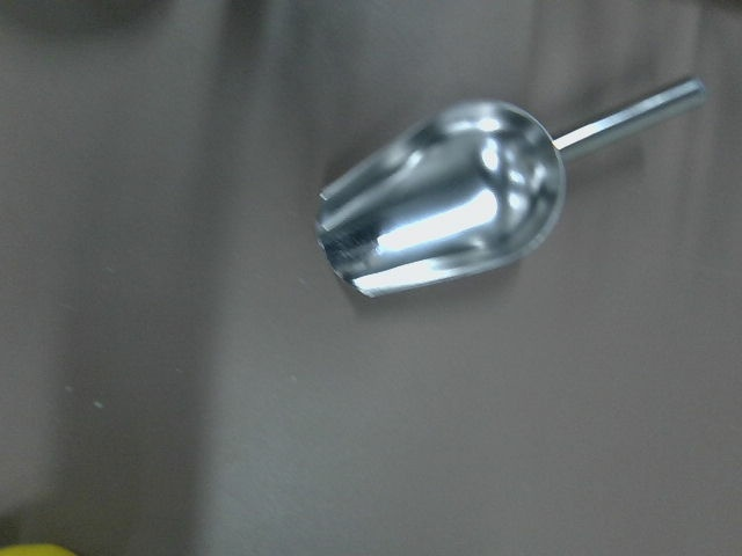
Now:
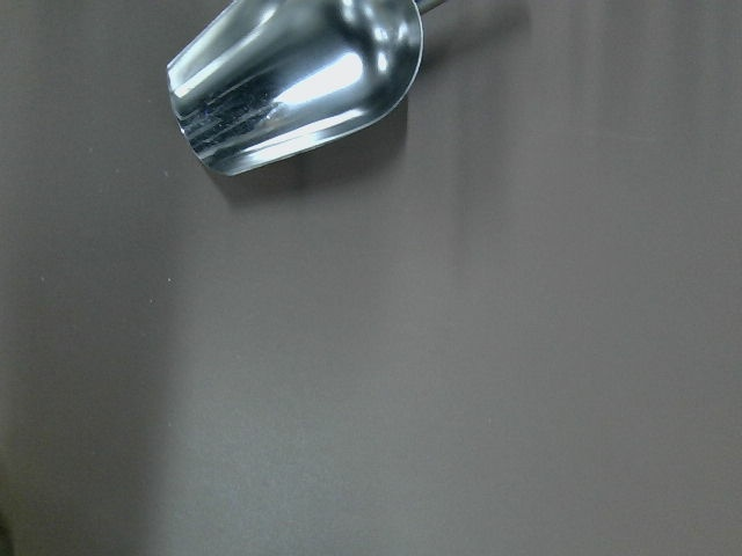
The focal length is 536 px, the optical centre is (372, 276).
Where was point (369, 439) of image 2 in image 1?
[464, 546]
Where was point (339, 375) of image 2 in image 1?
[441, 484]
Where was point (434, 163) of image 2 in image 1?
[543, 289]
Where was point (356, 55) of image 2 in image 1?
[492, 195]
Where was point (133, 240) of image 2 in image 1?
[263, 348]
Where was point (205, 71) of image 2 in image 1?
[350, 204]
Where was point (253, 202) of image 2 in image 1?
[375, 317]
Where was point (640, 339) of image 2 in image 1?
[719, 463]
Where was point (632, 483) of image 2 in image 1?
out of view
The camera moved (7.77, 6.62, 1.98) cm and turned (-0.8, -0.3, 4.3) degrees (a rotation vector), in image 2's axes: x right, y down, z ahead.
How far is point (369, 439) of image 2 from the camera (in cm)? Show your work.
In image 1: (464, 546)
Lens distortion: small
Without the rotation = (464, 546) rotated by (0.8, 0.3, -4.3) degrees = (486, 529)
Shift in x = 486 - 369 = 117 px
Pixels from centre = 486 - 372 = 114 px
Depth = (focal length * move right - pixels from centre * move ahead) / shift = (536 * 7.77 - 114 * 1.98) / 117 = (4164.72 - 225.72) / 117 = 3939 / 117 = 33.7 cm
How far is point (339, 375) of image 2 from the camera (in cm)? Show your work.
In image 1: (441, 484)
Lens distortion: small
Without the rotation = (441, 484) rotated by (0.8, 0.3, -4.3) degrees = (459, 470)
Shift in x = 459 - 339 = 120 px
Pixels from centre = 459 - 372 = 87 px
Depth = (focal length * move right - pixels from centre * move ahead) / shift = (536 * 7.77 - 87 * 1.98) / 120 = (4164.72 - 172.26) / 120 = 3992.46 / 120 = 33.3 cm
